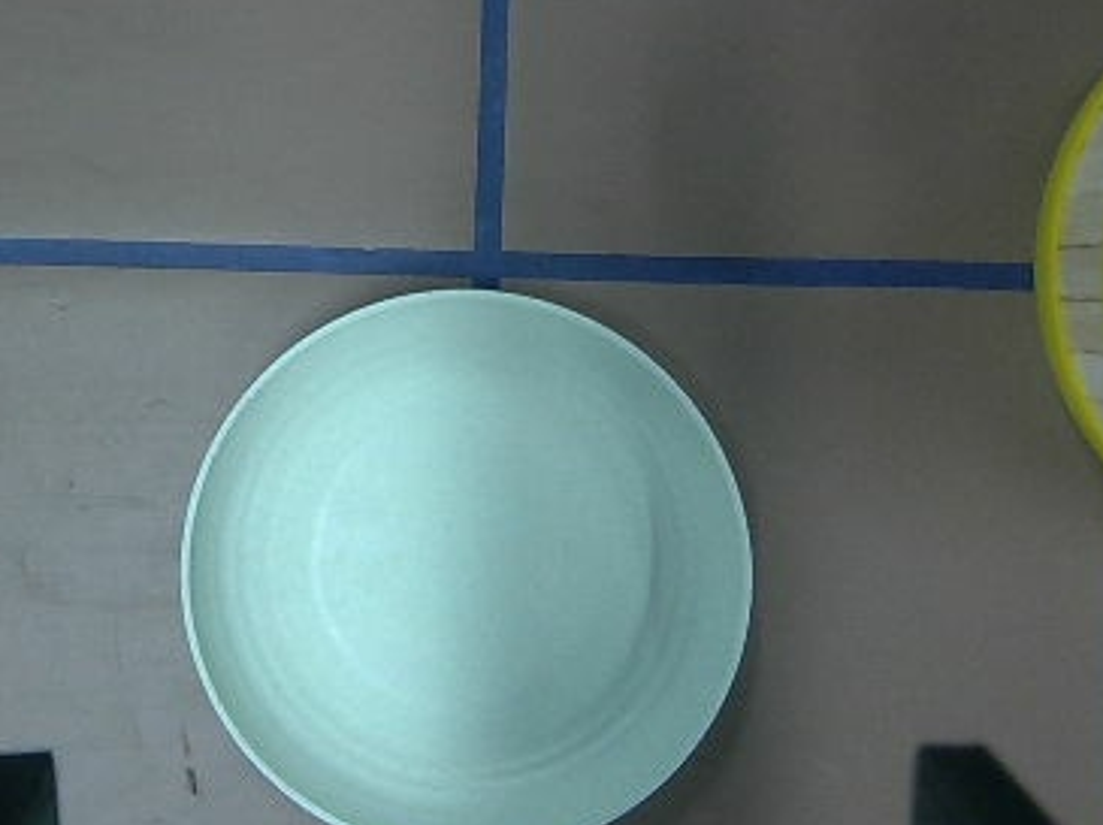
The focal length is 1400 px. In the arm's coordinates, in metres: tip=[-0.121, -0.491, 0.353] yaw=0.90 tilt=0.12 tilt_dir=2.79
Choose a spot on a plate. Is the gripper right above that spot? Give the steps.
Plate: at (469, 533)
Where the gripper would land: (440, 443)
Error right in the picture ≈ 0.010 m
Error up in the picture ≈ -0.034 m
Picture right, in the arm's axes = (cos(yaw), sin(yaw)) = (cos(0.90), sin(0.90)) = (0.622, 0.783)
Picture up, in the arm's axes = (-sin(yaw), cos(yaw)) = (-0.783, 0.622)
Move = error right · picture right + error up · picture up = 0.010 · (0.622, 0.783) + (-0.034) · (-0.783, 0.622) = (0.033, -0.013) m
Target = tip + move = (-0.121, -0.491) + (0.033, -0.013) = (-0.088, -0.504) m
Length of the move = √(0.033² + (-0.013)²) = 0.035 m
Lined up (within 0.02 m)? 0.035 ≥ 0.02, so no
